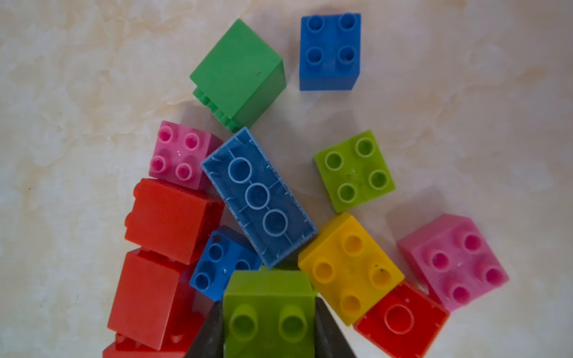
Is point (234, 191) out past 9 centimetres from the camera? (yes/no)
yes
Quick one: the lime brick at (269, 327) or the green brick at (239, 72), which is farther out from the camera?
the green brick
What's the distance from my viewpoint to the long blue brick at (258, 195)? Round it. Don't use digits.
thirteen centimetres
